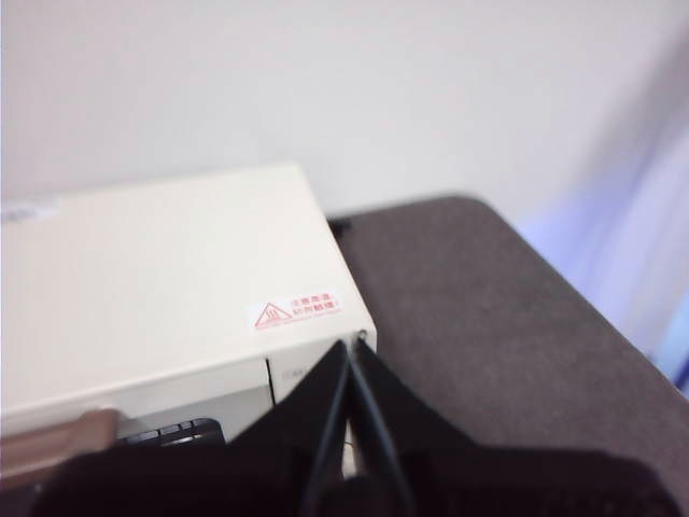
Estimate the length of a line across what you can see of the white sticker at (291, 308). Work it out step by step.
Physical size ≈ 5.3 cm
Opposite edges: (248, 318), (338, 299)
Apparent size = √((338 − 248)² + (318 − 299)²) = 92 px
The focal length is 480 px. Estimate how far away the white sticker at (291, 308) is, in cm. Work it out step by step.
Distance = focal length × physical size ÷ apparent size = 480 × 5.3 ÷ 92 = 27.7 cm
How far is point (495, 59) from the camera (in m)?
0.657
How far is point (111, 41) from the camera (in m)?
0.495
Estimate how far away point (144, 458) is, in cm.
5.5
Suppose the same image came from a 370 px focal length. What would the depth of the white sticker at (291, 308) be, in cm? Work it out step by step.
Distance = focal length × physical size ÷ apparent size = 370 × 5.3 ÷ 92 = 21.3 cm
